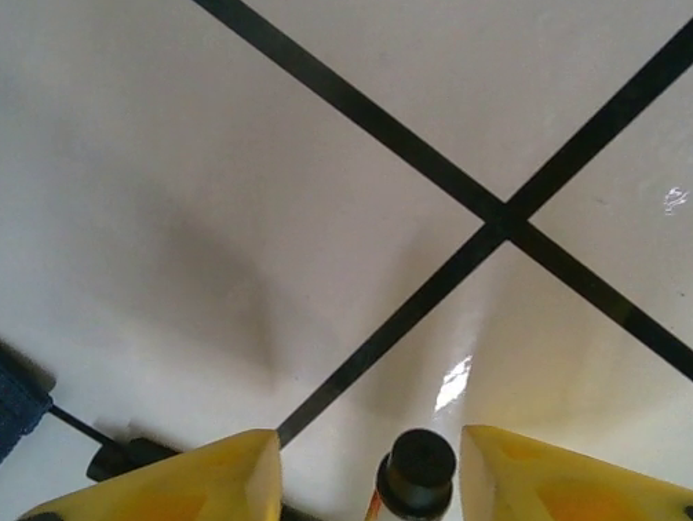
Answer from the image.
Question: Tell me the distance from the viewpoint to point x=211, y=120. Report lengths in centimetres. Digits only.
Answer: 7.8

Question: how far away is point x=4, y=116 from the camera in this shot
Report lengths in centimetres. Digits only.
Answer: 8.6

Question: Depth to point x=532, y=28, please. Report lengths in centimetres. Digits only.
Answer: 6.3

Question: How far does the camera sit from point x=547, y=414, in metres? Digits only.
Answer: 0.092

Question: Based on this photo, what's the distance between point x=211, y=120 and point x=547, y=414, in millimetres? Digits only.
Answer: 72

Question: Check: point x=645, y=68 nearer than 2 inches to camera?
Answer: Nope

